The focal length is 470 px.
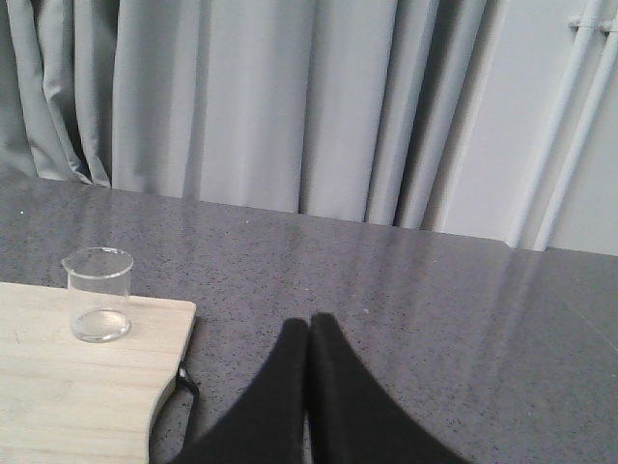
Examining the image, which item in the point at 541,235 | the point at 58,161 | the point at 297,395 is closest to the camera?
the point at 297,395

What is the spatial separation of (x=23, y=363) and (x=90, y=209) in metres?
0.350

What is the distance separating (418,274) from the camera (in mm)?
622

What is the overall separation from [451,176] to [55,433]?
0.637 m

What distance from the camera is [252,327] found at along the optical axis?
45.5 cm

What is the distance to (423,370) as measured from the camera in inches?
17.09

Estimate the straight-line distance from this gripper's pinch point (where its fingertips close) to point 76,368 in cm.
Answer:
29.3

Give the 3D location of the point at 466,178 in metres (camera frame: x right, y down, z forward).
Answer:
(0.244, -0.069, 0.750)

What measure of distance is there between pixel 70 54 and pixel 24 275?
0.339 metres

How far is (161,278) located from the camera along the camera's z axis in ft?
1.683

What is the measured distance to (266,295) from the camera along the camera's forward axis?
1.689 ft

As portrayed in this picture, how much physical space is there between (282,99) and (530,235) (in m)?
0.457

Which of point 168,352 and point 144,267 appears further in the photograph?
point 144,267

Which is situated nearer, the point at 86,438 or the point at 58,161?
the point at 86,438

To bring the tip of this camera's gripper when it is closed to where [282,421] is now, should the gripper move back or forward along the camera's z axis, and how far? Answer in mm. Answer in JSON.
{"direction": "back", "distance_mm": 46}

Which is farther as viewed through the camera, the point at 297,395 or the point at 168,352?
the point at 168,352

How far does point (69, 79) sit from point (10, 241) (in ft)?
0.839

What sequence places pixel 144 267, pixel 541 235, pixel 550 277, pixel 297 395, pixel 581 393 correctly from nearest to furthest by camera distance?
pixel 297 395 → pixel 581 393 → pixel 144 267 → pixel 550 277 → pixel 541 235

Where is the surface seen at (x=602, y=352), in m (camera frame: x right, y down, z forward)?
(0.310, 0.140, 0.511)

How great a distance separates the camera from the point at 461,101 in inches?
28.53

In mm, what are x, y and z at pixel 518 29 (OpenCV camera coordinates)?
(290, -271, 673)

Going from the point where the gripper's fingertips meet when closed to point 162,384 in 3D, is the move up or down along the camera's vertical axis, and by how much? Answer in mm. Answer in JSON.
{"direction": "down", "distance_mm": 85}

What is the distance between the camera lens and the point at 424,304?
1.803 ft

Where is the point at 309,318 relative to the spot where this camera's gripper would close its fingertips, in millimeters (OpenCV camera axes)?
(-4, 66, 360)

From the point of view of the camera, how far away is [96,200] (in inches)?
27.03

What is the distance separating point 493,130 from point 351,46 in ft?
0.818

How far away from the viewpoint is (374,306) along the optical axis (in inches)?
20.76
